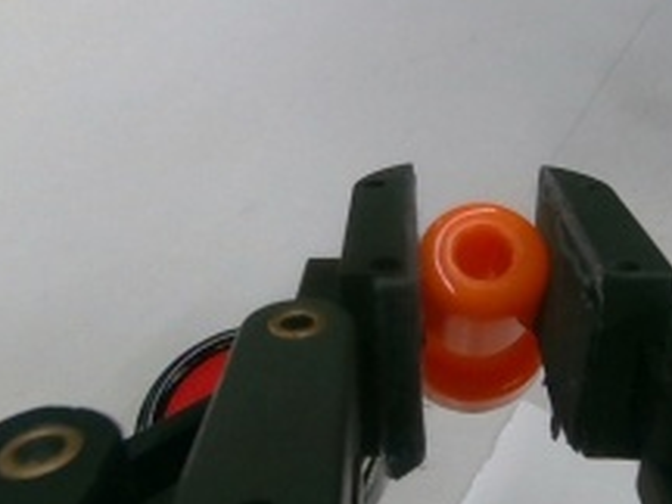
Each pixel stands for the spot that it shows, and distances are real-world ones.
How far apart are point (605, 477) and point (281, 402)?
16.3cm

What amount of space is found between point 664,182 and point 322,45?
0.173 metres

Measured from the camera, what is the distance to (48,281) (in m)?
0.236

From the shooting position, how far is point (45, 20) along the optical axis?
0.337 metres

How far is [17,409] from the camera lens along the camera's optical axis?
0.673ft

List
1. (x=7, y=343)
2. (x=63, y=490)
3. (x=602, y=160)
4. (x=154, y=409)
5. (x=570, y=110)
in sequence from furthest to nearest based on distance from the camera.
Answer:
(x=570, y=110), (x=602, y=160), (x=7, y=343), (x=154, y=409), (x=63, y=490)

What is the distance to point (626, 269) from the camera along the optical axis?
0.077 meters

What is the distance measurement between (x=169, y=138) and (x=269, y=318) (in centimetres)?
22.4

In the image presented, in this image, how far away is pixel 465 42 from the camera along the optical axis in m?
0.346

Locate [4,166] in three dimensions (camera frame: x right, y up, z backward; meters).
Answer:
(-0.122, 0.031, -0.272)

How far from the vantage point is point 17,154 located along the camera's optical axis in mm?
277

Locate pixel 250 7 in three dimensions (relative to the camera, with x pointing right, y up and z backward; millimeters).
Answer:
(-41, 122, -355)

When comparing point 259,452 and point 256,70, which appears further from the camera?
point 256,70

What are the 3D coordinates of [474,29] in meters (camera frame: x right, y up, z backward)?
(0.074, 0.117, -0.355)

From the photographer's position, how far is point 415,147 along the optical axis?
0.289 metres

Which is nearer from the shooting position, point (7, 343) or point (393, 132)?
point (7, 343)

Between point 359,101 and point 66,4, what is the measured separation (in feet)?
0.494

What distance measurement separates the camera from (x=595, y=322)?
0.252 ft

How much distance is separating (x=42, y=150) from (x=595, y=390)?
25.2 centimetres

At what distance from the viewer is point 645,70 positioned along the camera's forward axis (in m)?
0.339

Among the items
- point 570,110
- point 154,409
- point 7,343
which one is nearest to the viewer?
point 154,409

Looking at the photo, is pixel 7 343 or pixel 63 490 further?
pixel 7 343

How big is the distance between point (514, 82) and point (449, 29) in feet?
0.171
